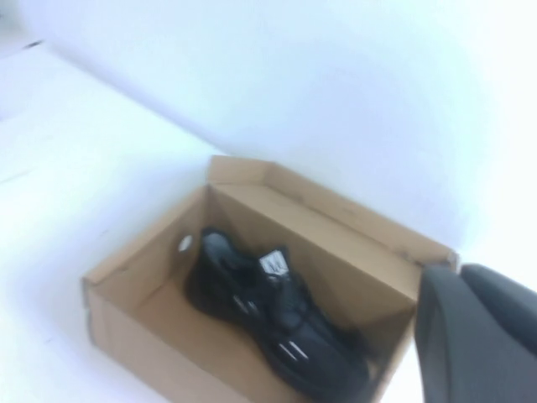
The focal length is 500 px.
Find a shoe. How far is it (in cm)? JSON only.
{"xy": [252, 293], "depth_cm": 59.4}
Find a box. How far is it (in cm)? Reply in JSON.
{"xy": [358, 260], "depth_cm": 60.9}
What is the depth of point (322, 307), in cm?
65.2
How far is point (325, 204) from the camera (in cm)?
80.6
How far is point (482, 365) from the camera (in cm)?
7.4
